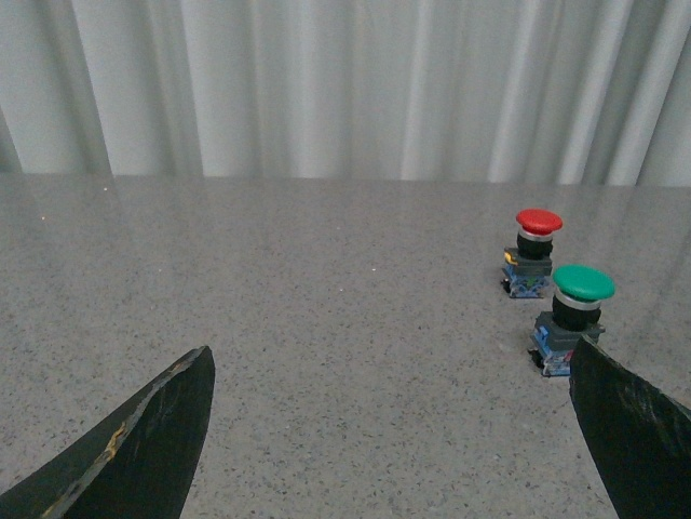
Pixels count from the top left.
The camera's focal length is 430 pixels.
1. how far forward along the gripper's axis is the green button seen at (581,281) relative to the finger tips
16.1 cm
2. I need to center on the red button seen at (541,222). Shift left or right?
Right
3. Guess how far the red button seen at (541,222) is from the lens.
36.7 cm
